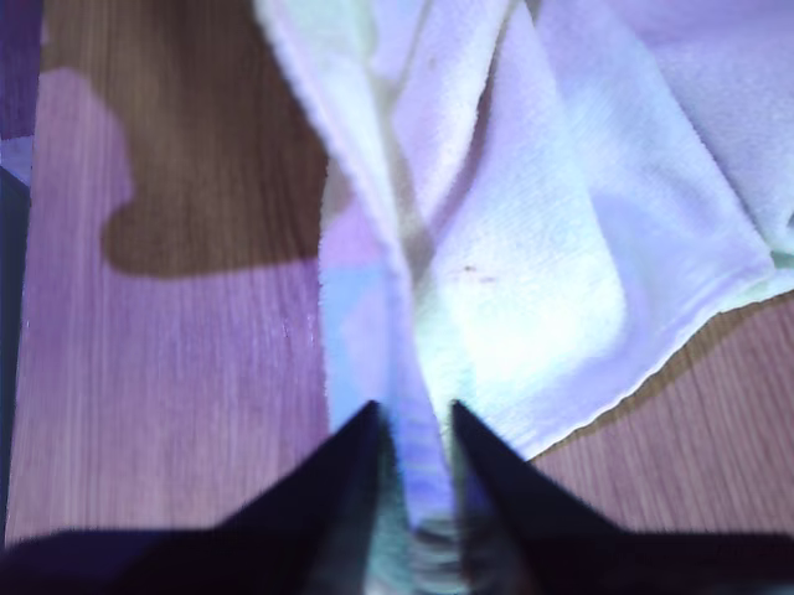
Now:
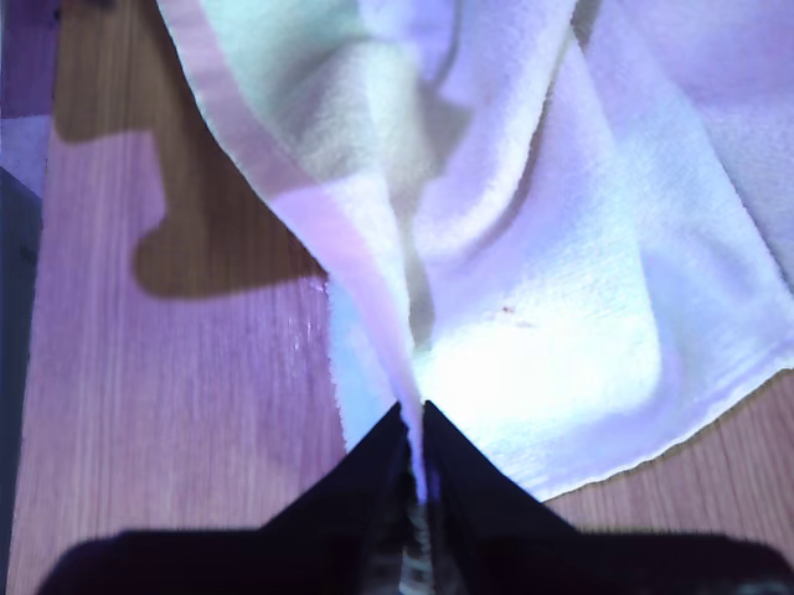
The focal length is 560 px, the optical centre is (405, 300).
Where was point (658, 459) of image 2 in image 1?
[633, 397]
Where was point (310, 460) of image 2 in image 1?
[290, 412]
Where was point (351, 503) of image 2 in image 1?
on the gripper
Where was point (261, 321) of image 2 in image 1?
[239, 283]
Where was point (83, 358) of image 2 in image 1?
[71, 326]
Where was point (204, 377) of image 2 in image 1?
[186, 338]
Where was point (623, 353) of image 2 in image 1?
[585, 289]
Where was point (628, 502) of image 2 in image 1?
[601, 440]
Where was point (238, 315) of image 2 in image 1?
[218, 278]
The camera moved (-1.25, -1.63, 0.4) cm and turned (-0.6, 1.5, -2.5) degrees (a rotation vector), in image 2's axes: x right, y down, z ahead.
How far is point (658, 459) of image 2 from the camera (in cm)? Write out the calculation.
In image 1: (633, 397)
Lens distortion: small
Corrected for the turn = (633, 397) rotated by (0.6, -1.5, 2.5) degrees = (611, 399)
Shift in y = 399 − 459 = -60 px
Pixels from centre = 399 − 300 = 99 px
Depth = (focal length × move down − pixels from centre × move ahead) / shift = (560 × (-1.63) − 99 × 0.4) / (-60) = (-912.8 − 39.6) / (-60) = -952.4 / (-60) = 15.9 cm
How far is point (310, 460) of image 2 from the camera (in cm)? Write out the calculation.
In image 1: (290, 412)
Lens distortion: small
Corrected for the turn = (290, 412) rotated by (0.6, -1.5, 2.5) degrees = (270, 401)
Shift in y = 401 − 460 = -59 px
Pixels from centre = 401 − 300 = 101 px
Depth = (focal length × move down − pixels from centre × move ahead) / shift = (560 × (-1.63) − 101 × 0.4) / (-59) = (-912.8 − 40.4) / (-59) = -953.2 / (-59) = 16.2 cm
